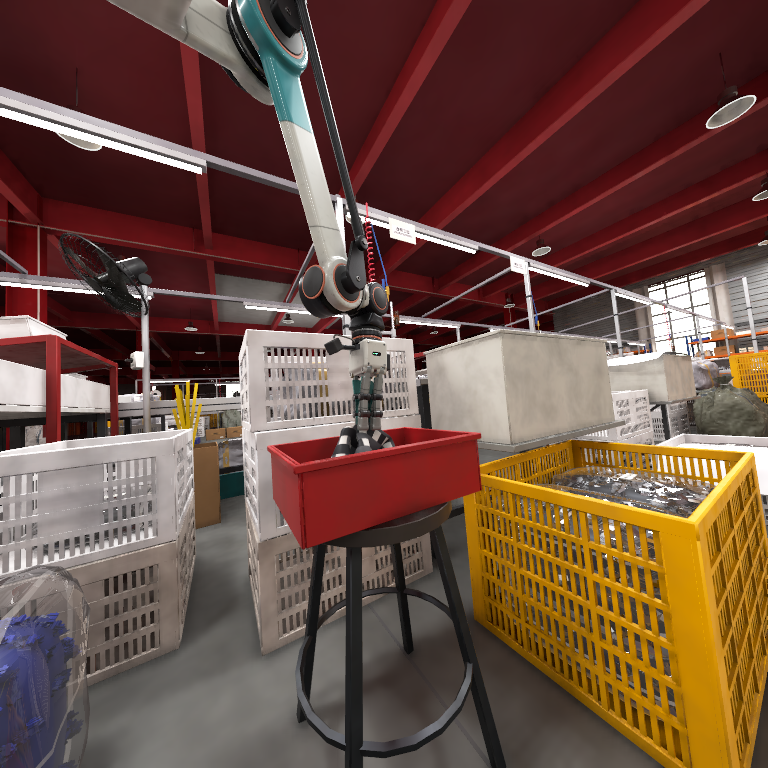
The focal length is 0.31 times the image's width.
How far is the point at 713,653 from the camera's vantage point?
405 mm

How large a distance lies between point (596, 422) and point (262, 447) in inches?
45.56

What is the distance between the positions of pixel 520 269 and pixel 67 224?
8224mm

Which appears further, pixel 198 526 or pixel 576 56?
pixel 576 56

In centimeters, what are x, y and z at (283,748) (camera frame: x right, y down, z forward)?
(-19.0, 68.9, 52.0)

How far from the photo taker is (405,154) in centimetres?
491.6

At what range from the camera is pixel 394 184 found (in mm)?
5579

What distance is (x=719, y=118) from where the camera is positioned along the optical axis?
3.82 metres

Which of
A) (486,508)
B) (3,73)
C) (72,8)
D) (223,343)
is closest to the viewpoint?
(486,508)

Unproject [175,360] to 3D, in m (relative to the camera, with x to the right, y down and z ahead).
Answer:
(-13.673, -1.541, 18.047)

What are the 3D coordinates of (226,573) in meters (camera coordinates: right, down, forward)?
(-0.631, 0.760, 1.103)

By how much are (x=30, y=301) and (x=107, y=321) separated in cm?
765.4

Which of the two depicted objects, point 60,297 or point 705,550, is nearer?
point 705,550

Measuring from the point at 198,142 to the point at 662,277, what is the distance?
14713mm

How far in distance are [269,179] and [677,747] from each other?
7.711 feet

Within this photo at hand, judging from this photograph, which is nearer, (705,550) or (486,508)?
(705,550)

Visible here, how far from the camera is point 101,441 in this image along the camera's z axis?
1128mm

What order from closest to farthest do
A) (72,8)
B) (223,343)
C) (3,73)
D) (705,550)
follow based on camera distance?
(705,550), (72,8), (3,73), (223,343)

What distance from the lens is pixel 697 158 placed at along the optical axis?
5505 mm

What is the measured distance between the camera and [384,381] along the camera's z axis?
3.229 feet

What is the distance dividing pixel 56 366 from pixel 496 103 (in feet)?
19.67

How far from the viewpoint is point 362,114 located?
417.9 cm

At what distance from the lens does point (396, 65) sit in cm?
360.0
